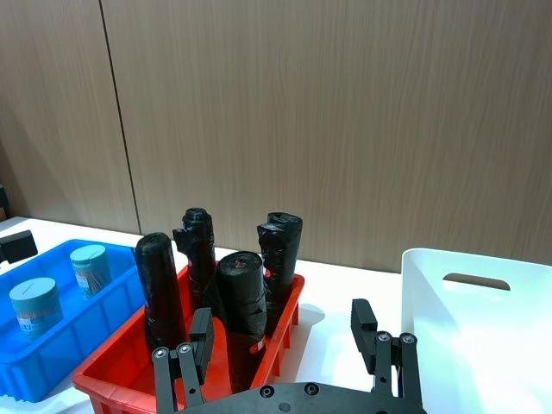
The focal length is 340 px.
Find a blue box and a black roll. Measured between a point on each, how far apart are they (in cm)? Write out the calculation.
Blue box: pixel (33, 366), depth ≈ 35.5 cm
Black roll: pixel (166, 331), depth ≈ 39.0 cm
Difference across the image ≈ 13.1 cm
Depth difference = 39.0 − 35.5 = 3.5 cm
Total distance = √(difference across the image² + depth difference²) = √(13.1² + 3.5²) = 13.6 cm
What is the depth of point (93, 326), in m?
0.430
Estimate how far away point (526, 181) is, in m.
0.493
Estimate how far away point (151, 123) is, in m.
0.657
